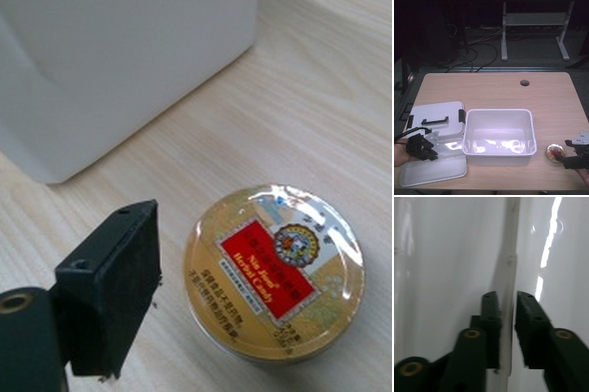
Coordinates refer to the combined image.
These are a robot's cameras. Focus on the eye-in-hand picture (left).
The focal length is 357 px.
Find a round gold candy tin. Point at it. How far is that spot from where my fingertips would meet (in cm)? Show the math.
Where the fingertips would meet: at (272, 216), depth ≈ 11.2 cm
Round gold candy tin: at (273, 270), depth ≈ 13.4 cm
Ahead = object depth − fingertip depth = 13.4 − 11.2 = 2.2 cm
Right of the fingertips ≈ 0.2 cm
Down from the fingertips ≈ 2.2 cm
Distance = √(ahead² + right² + down²) = √(2.2² + 0.2² + 2.2²) = 3.1 cm
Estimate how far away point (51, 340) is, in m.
0.053
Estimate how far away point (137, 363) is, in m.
0.143
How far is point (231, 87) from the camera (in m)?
0.215
